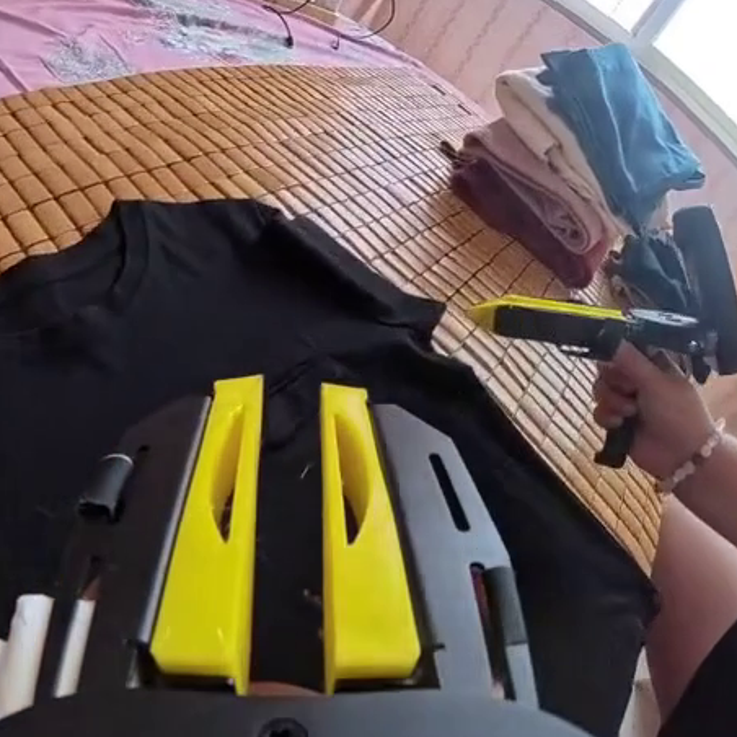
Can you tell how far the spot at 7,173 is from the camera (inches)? 11.3 inches
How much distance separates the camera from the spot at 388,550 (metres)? 0.077 metres
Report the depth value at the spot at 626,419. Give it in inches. 12.9 inches
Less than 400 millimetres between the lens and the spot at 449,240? no
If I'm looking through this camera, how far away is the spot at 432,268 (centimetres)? 48.4 centimetres
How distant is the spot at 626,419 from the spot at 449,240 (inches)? 11.8 inches
